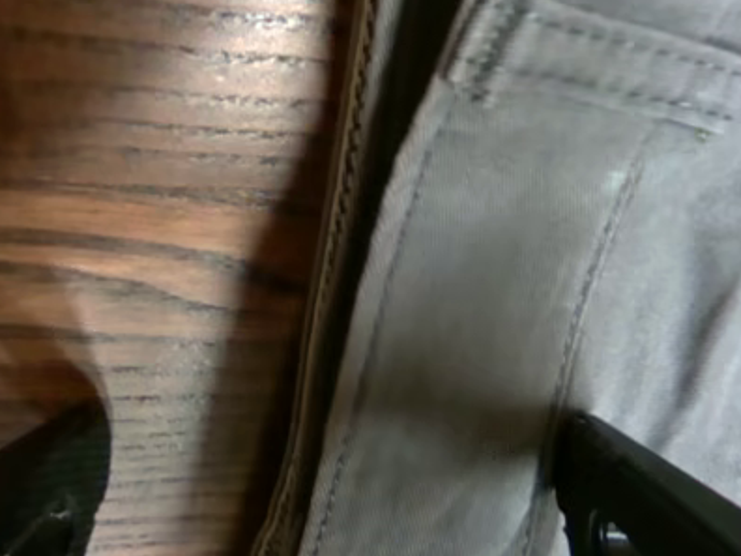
- up-down alignment to the grey cloth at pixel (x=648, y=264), tool frame (cm; use signs: + is up): 2.4
- side shift to align with the grey cloth (cm; count left as positive): -5.0
